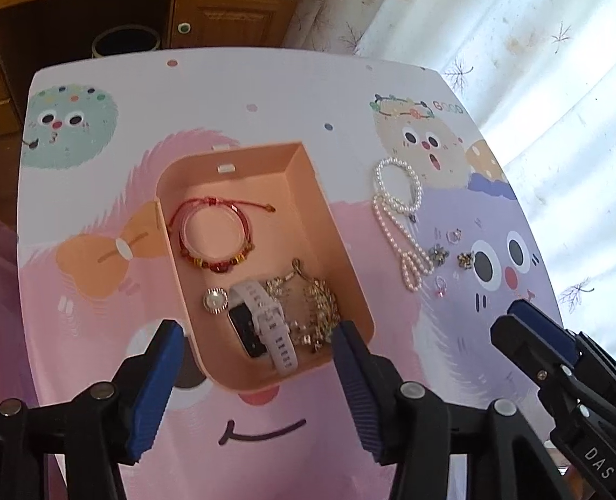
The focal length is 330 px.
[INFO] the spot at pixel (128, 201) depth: 25.1 centimetres.
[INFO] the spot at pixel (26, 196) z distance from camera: 21.2 centimetres.
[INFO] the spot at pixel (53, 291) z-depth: 20.1 centimetres.
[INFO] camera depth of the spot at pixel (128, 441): 5.9 centimetres.
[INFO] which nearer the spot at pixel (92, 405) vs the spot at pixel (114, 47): The spot at pixel (92, 405).
